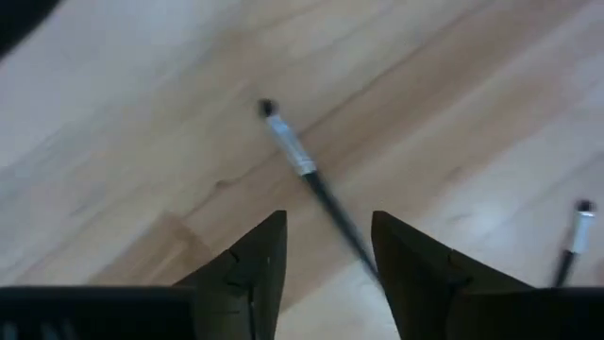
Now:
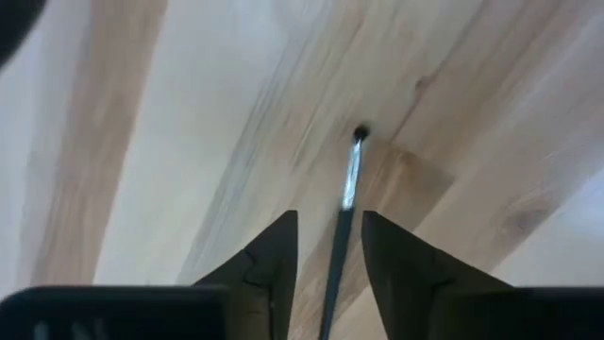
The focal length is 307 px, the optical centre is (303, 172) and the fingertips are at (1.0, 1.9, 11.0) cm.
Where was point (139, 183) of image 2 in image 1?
out of view
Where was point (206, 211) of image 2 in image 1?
out of view
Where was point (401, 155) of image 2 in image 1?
[187, 234]
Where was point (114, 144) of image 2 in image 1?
out of view
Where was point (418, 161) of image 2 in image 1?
[199, 243]
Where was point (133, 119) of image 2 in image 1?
out of view
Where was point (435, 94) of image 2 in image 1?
[235, 193]
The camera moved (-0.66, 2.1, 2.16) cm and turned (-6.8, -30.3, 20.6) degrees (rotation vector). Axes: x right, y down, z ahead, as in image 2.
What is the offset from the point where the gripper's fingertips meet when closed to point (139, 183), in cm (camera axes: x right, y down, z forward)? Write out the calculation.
Match in image 1: out of view, so can't triangulate
Estimated depth ≈ 14.1 cm
Right of the camera = (x - centre x) · depth / focal length = (139 - 303) · 14.1 / 307 = -7.5 cm
Down from the camera = (y - centre y) · depth / focal length = (183 - 172) · 14.1 / 307 = 0.5 cm
Offset = (right, down, depth) - fingertips = (-7.5, 0.5, 14.1) - (1.0, 1.9, 11.0) = (-8.5, -1.4, 3.1) cm
Between the fingers? no
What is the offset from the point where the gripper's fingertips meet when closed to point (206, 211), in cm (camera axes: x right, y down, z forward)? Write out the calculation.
Match in image 1: out of view, so can't triangulate
Estimated depth ≈ 14.4 cm
Right of the camera = (x - centre x) · depth / focal length = (206 - 303) · 14.4 / 307 = -4.5 cm
Down from the camera = (y - centre y) · depth / focal length = (211 - 172) · 14.4 / 307 = 1.8 cm
Offset = (right, down, depth) - fingertips = (-4.5, 1.8, 14.4) - (1.0, 1.9, 11.0) = (-5.5, -0.1, 3.4) cm
Between the fingers? no
